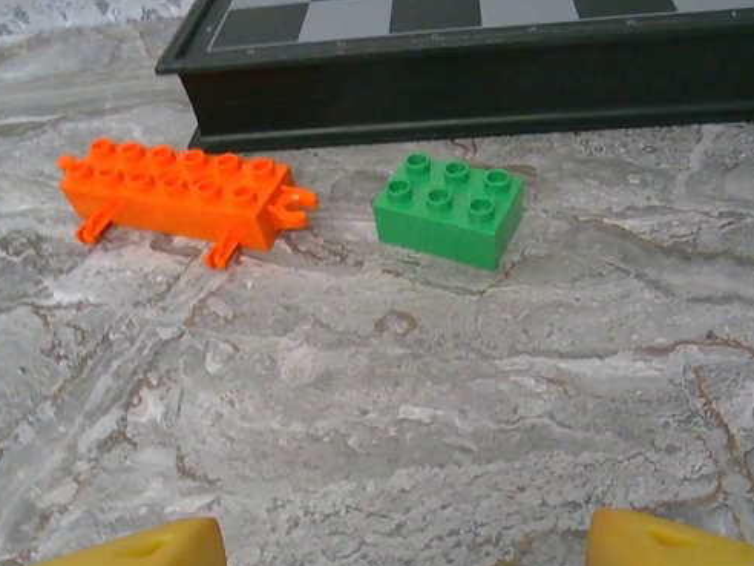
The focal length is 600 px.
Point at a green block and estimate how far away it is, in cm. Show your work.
Position in the image: (449, 209)
Edge pixels: (436, 254), (460, 161)
Size in pixels = √((460 - 436)² + (254 - 161)²) = 96 px
Actual size ≈ 3.7 cm
Depth = focal length · actual size / size in pixels = 600 · 3.7 / 96 = 23.1 cm
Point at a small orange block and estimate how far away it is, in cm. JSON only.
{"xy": [232, 201], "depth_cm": 23.1}
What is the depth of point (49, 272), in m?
0.245
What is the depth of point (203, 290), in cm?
22.9
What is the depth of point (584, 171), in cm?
24.8
